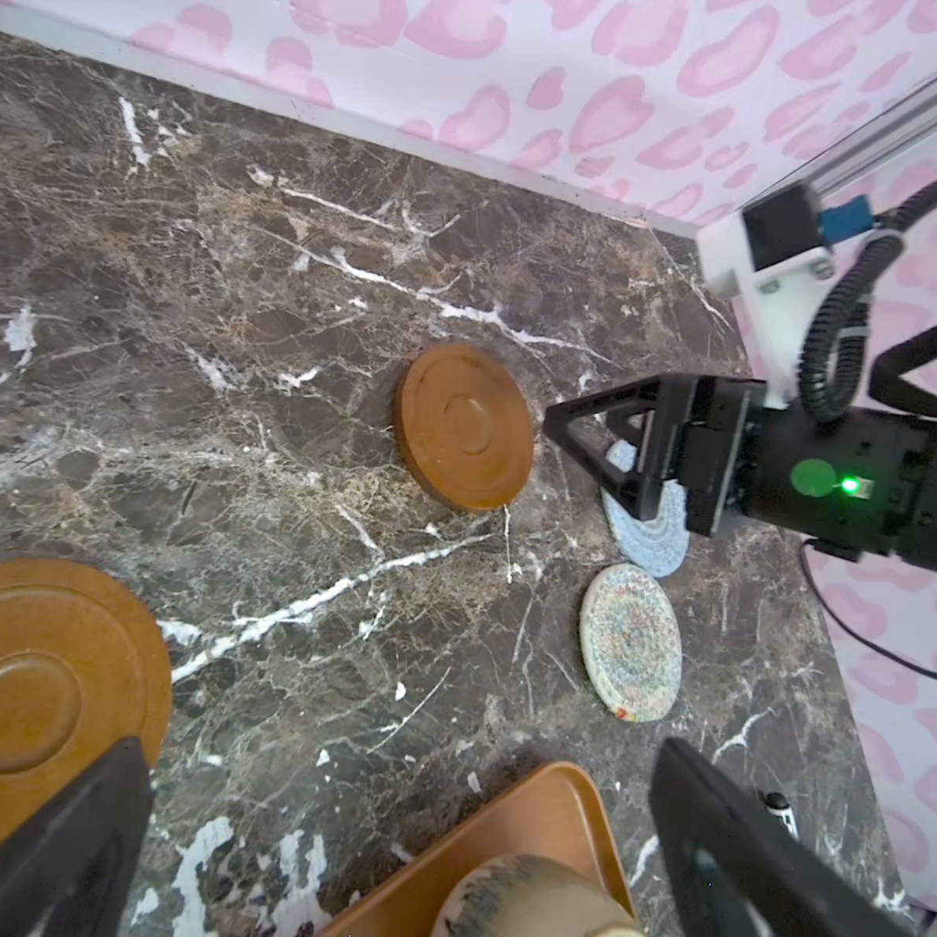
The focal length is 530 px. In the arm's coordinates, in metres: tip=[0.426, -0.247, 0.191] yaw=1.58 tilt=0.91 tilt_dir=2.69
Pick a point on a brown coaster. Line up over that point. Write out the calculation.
Brown coaster: pixel (17, 668)
Going straight down, the gripper lands at: (194, 703)
Offset right in the picture ≈ -0.070 m
Offset up in the picture ≈ 0.016 m
Picture right, in the arm's axes = (cos(yaw), sin(yaw)) = (cos(1.58), sin(1.58)) = (-0.009, 1.000)
Picture up, in the arm's axes = (-sin(yaw), cos(yaw)) = (-1.000, -0.009)
Move = offset right · picture right + offset up · picture up = -0.070 · (-0.009, 1.000) + 0.016 · (-1.000, -0.009) = (-0.015, -0.070) m
New position = tip + move = (0.426, -0.247) + (-0.015, -0.070) = (0.411, -0.317) m
Distance to move = √((-0.015)² + (-0.070)²) = 0.072 m
Lined up before moving (within 0.02 m)? 0.072 ≥ 0.02, so no
